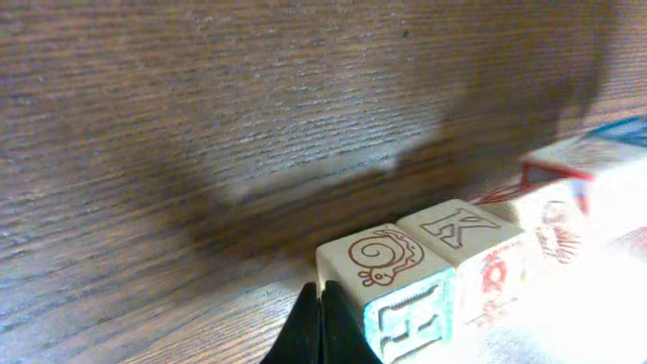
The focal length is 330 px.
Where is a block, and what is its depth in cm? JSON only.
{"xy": [394, 277], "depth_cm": 8.9}
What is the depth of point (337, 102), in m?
0.098
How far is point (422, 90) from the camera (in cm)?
11.2
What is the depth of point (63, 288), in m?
0.076
